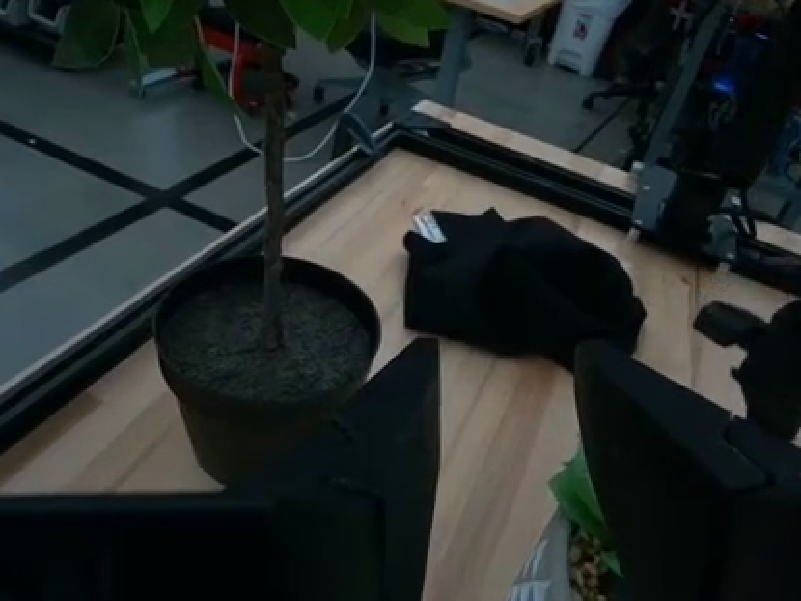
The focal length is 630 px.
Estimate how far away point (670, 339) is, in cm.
59.1
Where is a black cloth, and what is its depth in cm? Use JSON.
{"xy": [520, 290], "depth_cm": 50.6}
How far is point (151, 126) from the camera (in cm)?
258.8
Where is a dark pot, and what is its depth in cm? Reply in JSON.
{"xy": [246, 424], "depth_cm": 30.7}
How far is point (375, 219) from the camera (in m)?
0.653
